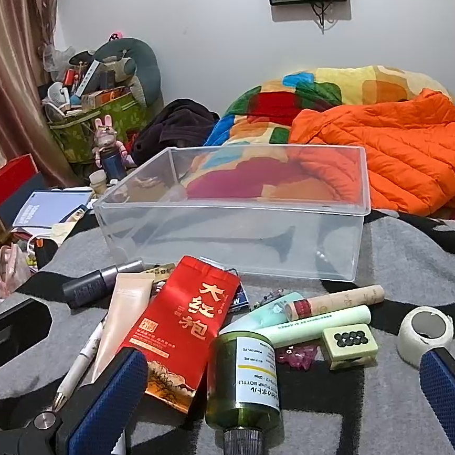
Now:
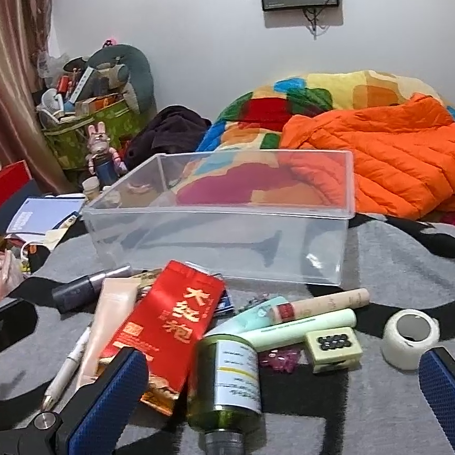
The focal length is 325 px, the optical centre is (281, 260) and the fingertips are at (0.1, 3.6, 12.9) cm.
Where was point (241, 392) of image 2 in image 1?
[261, 389]
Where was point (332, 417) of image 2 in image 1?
[349, 414]
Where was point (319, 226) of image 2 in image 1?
[332, 222]
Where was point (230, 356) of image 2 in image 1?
[250, 353]
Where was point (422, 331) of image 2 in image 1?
[437, 328]
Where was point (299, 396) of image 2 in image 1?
[316, 393]
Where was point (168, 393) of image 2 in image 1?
[185, 390]
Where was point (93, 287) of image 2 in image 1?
[105, 282]
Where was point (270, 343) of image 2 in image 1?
[287, 339]
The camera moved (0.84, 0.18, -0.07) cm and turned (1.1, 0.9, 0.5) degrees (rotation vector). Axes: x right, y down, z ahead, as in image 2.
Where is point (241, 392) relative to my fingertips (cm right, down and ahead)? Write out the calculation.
Same point in image 1: (261, 389)
Lens distortion: small
With the camera's turn undone = (261, 389) rotated by (-1.1, -0.9, -0.5) degrees = (257, 397)
Disparity in x = 257 − 241 = 16 px
Pixels from centre = 257 − 281 = -24 px
Depth = (focal length × move right − pixels from centre × move ahead) / disparity = (325 × 0.84 − (-24) × (-0.07)) / 16 = (273 − 1.68) / 16 = 271.32 / 16 = 17.0 cm
Right of the camera ≈ -2.2 cm
Down from the camera ≈ 7.3 cm
Offset = (right, down, depth) − fingertips = (-2.2, 7.3, 17.0) − (0.1, 3.6, 12.9) = (-2.3, 3.7, 4.1) cm
Would the fingertips close on that exact spot? no
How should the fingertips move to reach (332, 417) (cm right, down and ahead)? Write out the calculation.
Same point in image 1: (349, 414)
Lens distortion: too large to triangulate
Estimated depth ≈ 18.0 cm
Right of the camera ≈ 3.2 cm
Down from the camera ≈ 9.6 cm
Offset = (right, down, depth) − fingertips = (3.2, 9.6, 18.0) − (0.1, 3.6, 12.9) = (3.1, 6.0, 5.1) cm
Would the fingertips close on that exact spot? no
